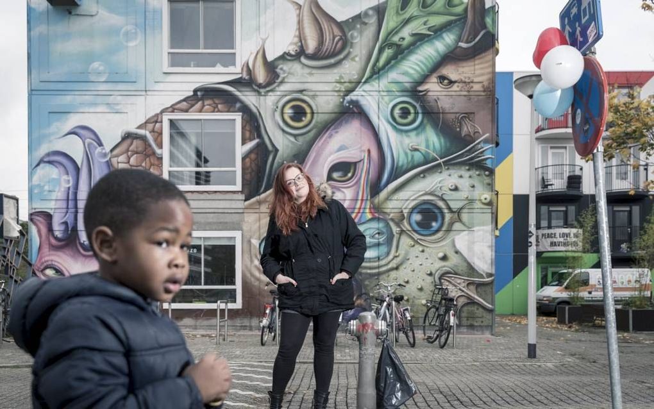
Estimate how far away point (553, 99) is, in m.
5.184
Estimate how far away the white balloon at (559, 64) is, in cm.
478.1
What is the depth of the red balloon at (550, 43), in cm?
524.6
